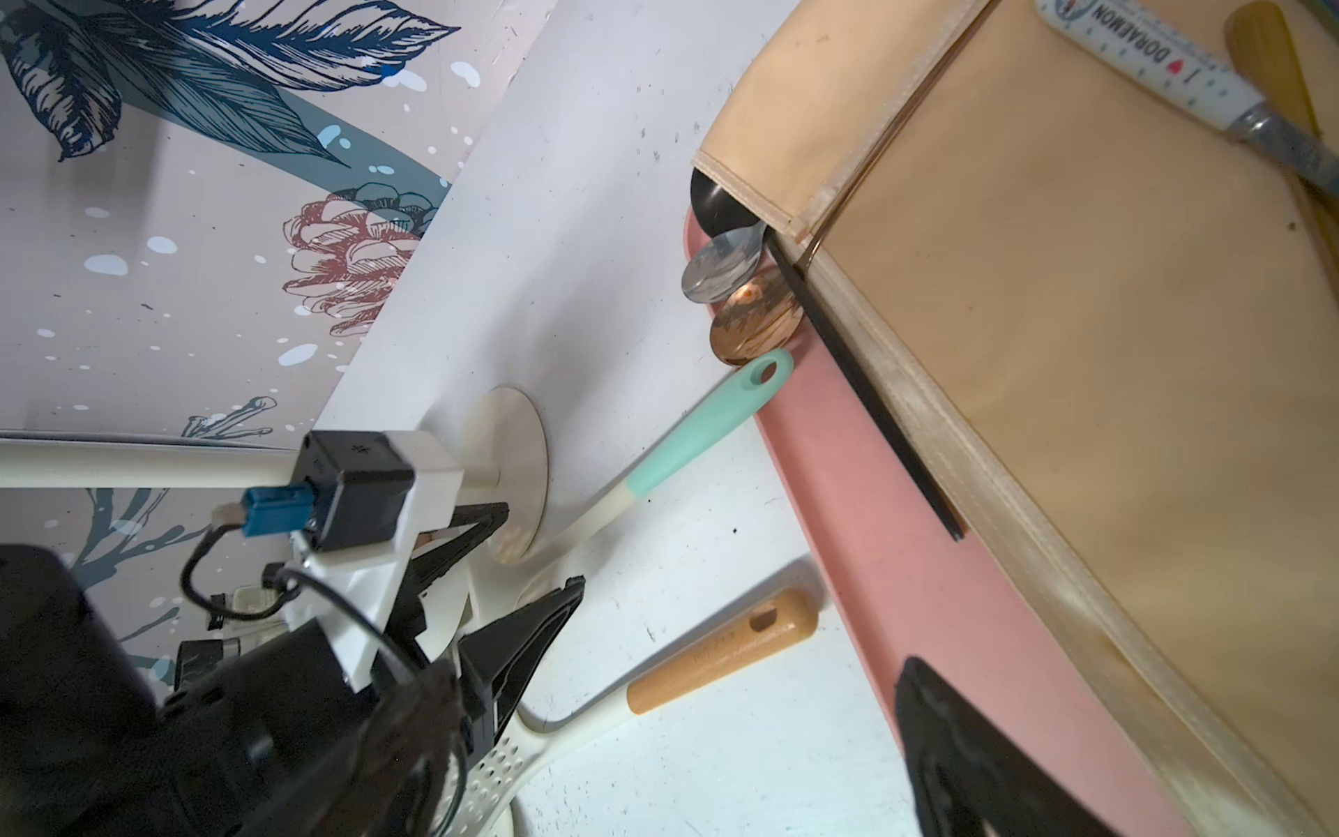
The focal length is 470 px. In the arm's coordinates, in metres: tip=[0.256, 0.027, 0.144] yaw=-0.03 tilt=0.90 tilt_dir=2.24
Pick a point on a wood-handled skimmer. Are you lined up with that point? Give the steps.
Wood-handled skimmer: pixel (725, 653)
Where the gripper would land if it went straight down: (876, 593)
Error right in the picture ≈ -0.067 m
Error up in the picture ≈ -0.031 m
Picture right, in the arm's axes = (cos(yaw), sin(yaw)) = (cos(-0.03), sin(-0.03)) = (1.000, -0.030)
Picture up, in the arm's axes = (-sin(yaw), cos(yaw)) = (0.030, 1.000)
Move = error right × picture right + error up × picture up = -0.067 × (1.000, -0.030) + (-0.031) × (0.030, 1.000) = (-0.068, -0.029) m
Goal = tip + move = (0.256, 0.027) + (-0.068, -0.029) = (0.188, -0.002) m
Length of the move = √((-0.068)² + (-0.029)²) = 0.074 m
Lined up (within 0.02 m)? 0.074 ≥ 0.02, so no
